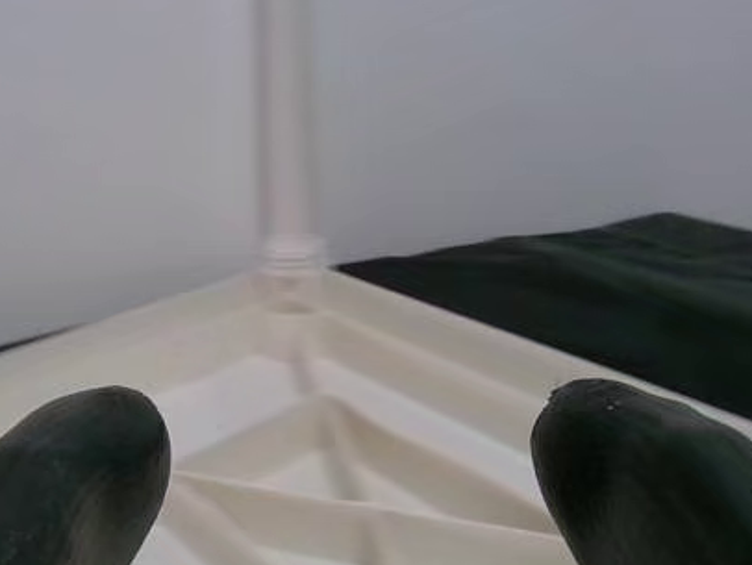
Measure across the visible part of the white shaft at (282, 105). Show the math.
Real size ≈ 3.4 cm
Opposite edges: (258, 106), (312, 104)
Size in pixels = sqrt((312 - 258)^2 + (106 - 104)^2) = 54 px
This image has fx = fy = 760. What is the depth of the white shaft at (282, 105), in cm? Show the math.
Depth = focal length * real size / size in pixels = 760 * 3.4 / 54 = 47.9 cm
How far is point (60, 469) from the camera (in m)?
0.073
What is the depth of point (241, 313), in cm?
50.0
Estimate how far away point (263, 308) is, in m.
0.505
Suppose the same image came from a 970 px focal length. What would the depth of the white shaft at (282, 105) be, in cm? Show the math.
Depth = focal length * real size / size in pixels = 970 * 3.4 / 54 = 61.1 cm
